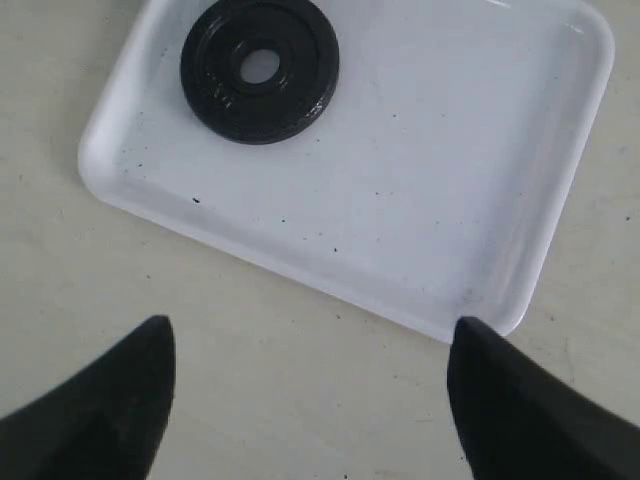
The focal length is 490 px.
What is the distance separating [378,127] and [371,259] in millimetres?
75

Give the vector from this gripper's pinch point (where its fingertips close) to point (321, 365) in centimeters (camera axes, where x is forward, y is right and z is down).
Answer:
(14.4, 0.2, 4.6)

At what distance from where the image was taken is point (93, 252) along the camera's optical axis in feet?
0.961

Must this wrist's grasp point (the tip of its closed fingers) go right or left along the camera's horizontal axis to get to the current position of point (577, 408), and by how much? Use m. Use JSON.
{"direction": "right", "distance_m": 0.042}

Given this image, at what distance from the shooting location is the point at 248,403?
266 millimetres

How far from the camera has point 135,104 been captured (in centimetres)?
30.4

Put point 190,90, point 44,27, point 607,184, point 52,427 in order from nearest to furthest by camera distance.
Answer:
point 52,427
point 607,184
point 190,90
point 44,27

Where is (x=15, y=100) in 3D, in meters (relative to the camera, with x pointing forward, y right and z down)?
(0.317, -0.193, -0.076)

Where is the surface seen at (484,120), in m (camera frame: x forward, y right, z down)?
(0.273, 0.092, -0.055)

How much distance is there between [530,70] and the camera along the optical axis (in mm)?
274

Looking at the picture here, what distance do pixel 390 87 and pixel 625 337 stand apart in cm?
17.8

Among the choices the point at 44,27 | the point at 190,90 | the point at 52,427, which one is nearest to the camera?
the point at 52,427

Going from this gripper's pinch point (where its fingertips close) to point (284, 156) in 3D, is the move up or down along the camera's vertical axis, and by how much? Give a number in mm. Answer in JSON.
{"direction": "up", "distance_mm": 69}

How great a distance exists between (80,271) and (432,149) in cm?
21.5

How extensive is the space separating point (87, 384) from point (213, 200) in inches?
8.14

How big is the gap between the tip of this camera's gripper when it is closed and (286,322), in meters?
0.153

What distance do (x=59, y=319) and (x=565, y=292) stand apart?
0.279 meters

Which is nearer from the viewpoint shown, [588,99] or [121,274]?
[588,99]

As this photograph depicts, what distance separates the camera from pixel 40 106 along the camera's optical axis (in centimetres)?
31.4

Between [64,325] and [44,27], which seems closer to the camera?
[64,325]

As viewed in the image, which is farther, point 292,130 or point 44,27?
point 44,27

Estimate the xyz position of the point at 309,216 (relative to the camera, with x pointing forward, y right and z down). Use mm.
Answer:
(278, -5, -2)

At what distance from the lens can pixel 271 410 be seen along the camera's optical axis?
0.263m

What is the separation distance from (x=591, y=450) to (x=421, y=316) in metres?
0.194

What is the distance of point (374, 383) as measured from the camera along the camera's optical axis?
25.9 centimetres

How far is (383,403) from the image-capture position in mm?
256

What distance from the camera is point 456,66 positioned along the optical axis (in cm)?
28.0
